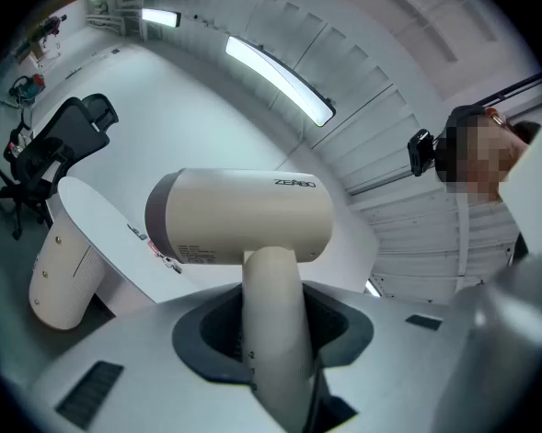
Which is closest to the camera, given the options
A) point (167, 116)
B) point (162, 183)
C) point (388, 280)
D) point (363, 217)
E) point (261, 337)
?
point (261, 337)

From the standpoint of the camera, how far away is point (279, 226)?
9.4 centimetres

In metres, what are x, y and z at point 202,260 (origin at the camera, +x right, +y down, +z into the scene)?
(-0.053, 0.035, 0.100)

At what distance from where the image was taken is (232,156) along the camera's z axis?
3.642ft

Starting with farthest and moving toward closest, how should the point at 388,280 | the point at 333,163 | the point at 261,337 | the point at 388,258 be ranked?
the point at 388,280 → the point at 388,258 → the point at 333,163 → the point at 261,337

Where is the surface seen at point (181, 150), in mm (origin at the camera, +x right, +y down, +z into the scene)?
(-723, -538, 944)

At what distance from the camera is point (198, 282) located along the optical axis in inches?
33.20

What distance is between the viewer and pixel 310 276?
1.235 metres

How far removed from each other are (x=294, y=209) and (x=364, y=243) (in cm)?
203.4

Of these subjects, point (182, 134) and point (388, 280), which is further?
point (388, 280)

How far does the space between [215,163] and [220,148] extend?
0.154 meters

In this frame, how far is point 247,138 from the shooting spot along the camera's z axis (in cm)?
120.0

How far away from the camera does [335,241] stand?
142.5 cm

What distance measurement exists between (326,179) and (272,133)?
0.784 m

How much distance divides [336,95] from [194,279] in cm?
188.9

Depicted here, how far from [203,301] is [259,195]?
0.074m

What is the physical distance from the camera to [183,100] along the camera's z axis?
3.235 ft

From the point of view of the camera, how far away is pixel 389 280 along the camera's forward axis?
2357 millimetres

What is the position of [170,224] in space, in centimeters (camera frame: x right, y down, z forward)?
(-7.0, 0.6, 8.5)

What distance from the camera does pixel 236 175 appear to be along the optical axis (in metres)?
0.100

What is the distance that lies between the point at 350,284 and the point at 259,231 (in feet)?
6.025

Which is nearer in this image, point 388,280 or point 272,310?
point 272,310
